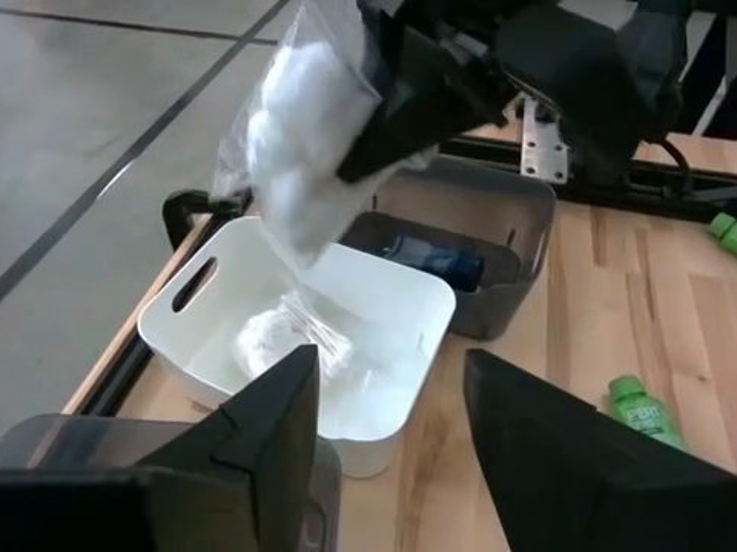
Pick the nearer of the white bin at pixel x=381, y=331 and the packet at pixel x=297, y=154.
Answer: The packet is nearer.
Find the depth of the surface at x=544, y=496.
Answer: The depth is 7cm.
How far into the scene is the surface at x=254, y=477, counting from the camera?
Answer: That's 6cm.
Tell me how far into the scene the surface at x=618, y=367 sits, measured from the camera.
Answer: Roughly 41cm.
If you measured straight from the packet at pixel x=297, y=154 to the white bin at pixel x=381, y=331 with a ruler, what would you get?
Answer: About 18cm apart.
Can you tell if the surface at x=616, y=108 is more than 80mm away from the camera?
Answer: Yes
